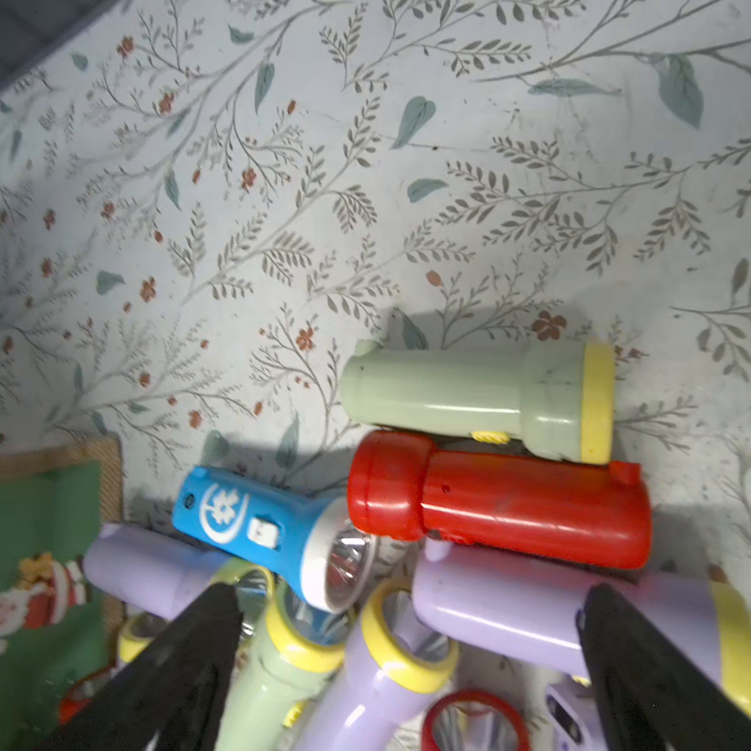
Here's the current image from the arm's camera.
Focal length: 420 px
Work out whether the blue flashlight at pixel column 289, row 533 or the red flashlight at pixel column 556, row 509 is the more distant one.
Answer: The blue flashlight is more distant.
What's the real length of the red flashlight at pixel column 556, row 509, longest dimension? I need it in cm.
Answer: Roughly 11.8 centimeters.
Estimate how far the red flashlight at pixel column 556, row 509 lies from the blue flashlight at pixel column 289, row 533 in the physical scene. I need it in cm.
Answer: Somewhere around 11.9 centimeters.
